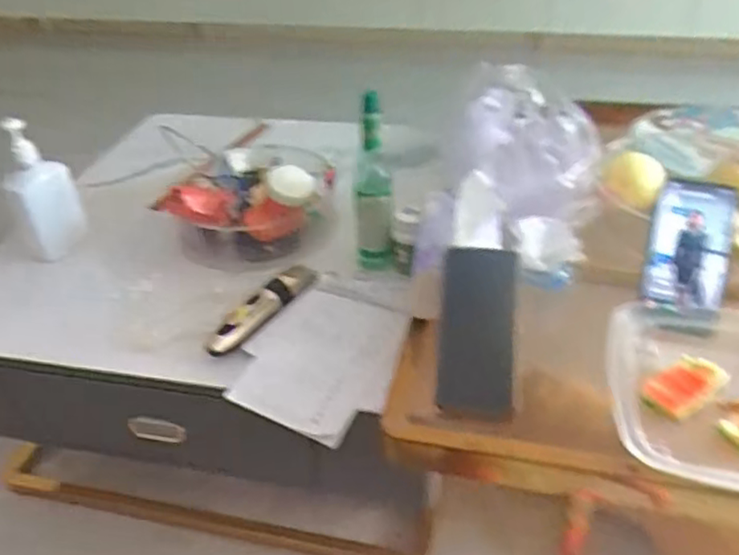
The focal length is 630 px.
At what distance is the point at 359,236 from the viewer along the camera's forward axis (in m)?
0.855

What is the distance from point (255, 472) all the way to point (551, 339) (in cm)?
48.4

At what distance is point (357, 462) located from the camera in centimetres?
72.3

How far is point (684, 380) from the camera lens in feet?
1.930

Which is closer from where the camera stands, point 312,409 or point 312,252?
point 312,409

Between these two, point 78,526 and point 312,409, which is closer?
point 312,409

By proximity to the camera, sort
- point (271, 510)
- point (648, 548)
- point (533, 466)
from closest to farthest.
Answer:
point (533, 466)
point (648, 548)
point (271, 510)

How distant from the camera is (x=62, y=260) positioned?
3.102 ft

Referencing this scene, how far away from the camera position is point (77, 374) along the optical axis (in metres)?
0.769

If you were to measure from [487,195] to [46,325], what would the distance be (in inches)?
22.90

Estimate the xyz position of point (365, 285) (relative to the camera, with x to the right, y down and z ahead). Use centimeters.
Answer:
(-0.6, 1.0, 83.2)

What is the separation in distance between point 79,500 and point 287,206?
601mm

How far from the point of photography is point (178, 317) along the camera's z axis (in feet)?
2.627

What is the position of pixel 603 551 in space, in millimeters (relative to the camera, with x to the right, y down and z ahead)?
(333, 389, 898)

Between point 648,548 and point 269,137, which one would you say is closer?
point 648,548

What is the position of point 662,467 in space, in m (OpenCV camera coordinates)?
(0.239, 0.155, 0.515)

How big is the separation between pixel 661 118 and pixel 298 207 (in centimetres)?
63.4

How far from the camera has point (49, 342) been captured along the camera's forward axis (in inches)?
30.98

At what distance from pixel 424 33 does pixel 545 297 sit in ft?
6.315

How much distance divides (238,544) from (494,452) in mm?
543

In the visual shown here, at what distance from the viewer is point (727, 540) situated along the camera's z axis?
2.494 ft

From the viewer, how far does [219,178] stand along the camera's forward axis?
0.970 m

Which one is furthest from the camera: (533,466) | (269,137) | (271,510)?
(269,137)
